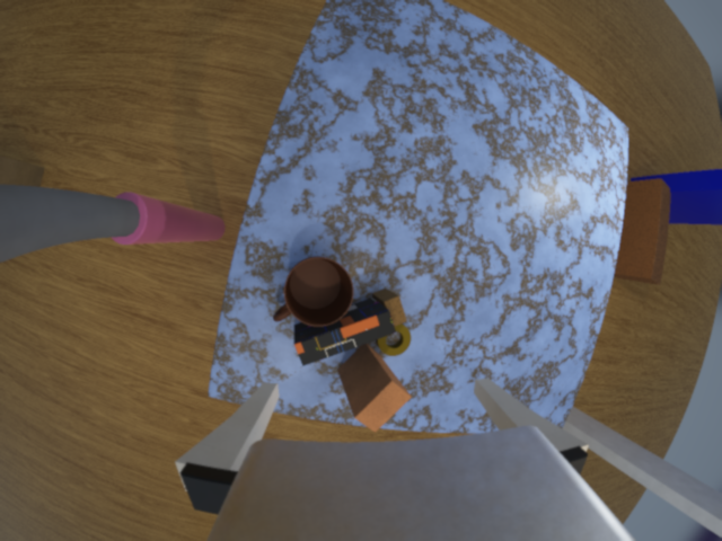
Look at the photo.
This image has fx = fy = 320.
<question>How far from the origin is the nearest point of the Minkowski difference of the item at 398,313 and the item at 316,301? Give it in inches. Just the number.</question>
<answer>2.0</answer>
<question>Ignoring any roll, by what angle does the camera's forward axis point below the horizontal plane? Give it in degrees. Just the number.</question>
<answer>77</answer>
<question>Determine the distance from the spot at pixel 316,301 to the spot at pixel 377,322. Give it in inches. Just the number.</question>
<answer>5.1</answer>
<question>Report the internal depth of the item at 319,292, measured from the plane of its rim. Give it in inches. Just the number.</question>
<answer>3.3</answer>
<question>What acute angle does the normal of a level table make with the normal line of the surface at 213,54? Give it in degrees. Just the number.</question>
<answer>0</answer>
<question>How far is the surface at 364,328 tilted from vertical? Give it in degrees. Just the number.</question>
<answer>90</answer>
